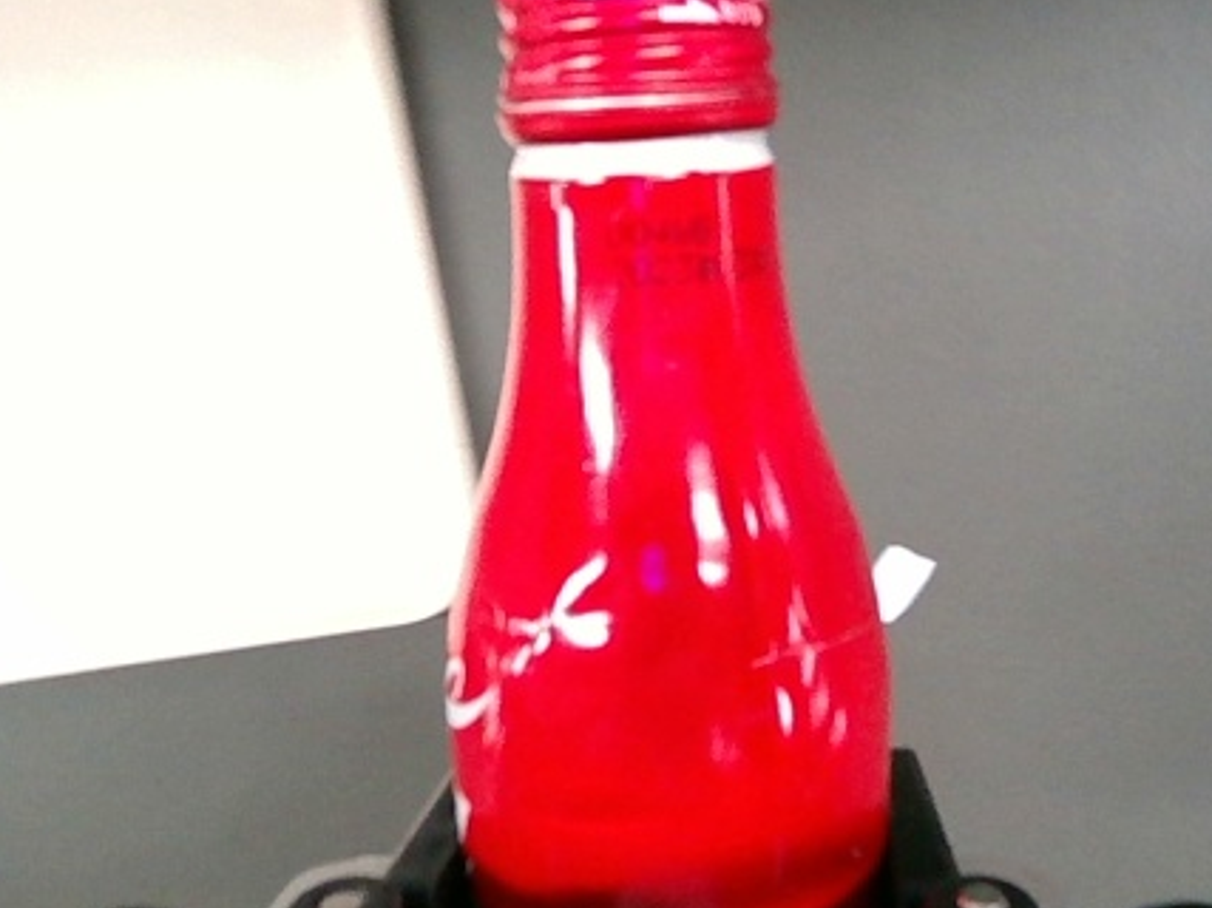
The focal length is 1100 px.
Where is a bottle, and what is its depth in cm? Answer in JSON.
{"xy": [665, 688], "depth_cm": 10.6}
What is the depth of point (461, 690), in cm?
11.6
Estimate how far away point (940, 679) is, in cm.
42.6
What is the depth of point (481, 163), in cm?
40.8
